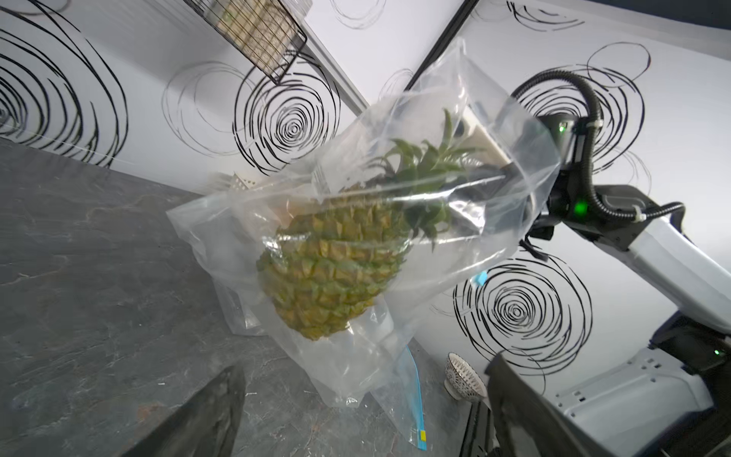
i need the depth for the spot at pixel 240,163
67.0 cm

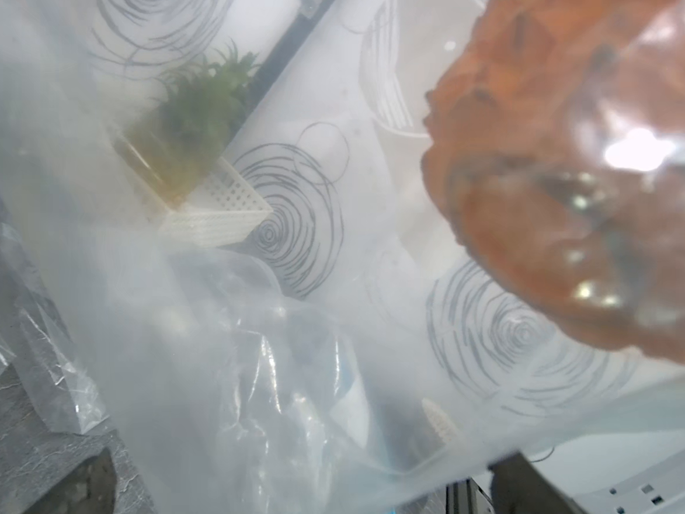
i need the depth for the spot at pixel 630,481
39.5 cm

